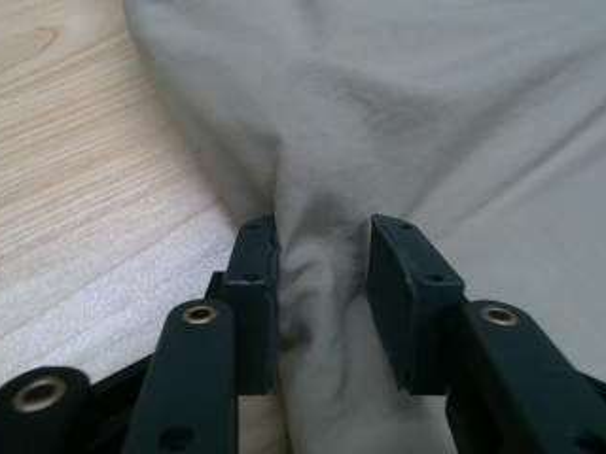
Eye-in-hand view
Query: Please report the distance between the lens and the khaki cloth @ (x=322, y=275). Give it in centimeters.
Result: Approximately 9.5 cm.
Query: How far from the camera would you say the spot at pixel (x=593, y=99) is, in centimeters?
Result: Depth: 14.3 cm.
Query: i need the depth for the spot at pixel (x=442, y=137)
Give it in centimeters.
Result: Its depth is about 12.0 cm.
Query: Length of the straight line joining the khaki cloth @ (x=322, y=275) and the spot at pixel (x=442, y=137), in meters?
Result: Somewhere around 0.057 m.
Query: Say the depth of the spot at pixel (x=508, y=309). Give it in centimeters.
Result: About 7.2 cm.
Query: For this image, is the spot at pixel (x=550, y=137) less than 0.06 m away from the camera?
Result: No
